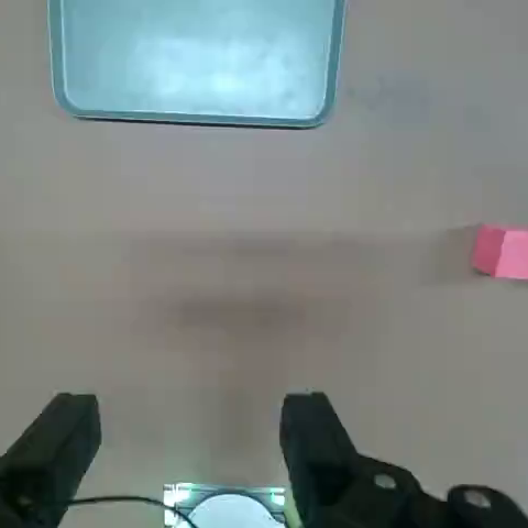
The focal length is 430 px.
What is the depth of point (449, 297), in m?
0.593
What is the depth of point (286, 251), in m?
0.583
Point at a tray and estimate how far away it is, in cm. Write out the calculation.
Location: (195, 62)
Opposite edges: (51, 64), (339, 64)
Size in the image = 339 - 51 = 288 px
True size ~ 35.5 cm
Depth = focal length * true size / size in the image = 430 * 35.5 / 288 = 53.0 cm
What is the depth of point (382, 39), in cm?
50.9
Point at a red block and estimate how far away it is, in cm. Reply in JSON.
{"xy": [507, 252], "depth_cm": 51.6}
